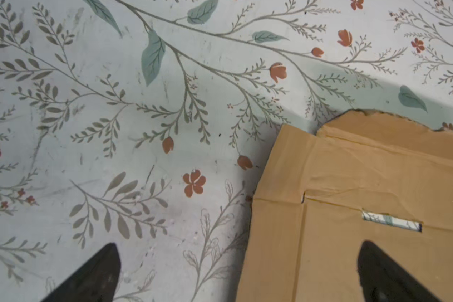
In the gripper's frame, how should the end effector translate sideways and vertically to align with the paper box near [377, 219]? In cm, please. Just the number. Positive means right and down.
(+12, +7)
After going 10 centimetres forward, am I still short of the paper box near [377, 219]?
no
